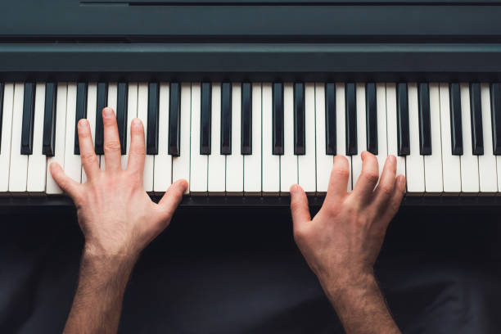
the white piano key located at [58, 137] estimated length:
14.4 centimetres
the black piano key located at [49, 120] estimated length:
9.4 centimetres
the white piano key located at [58, 137] depth value:
79.3 centimetres
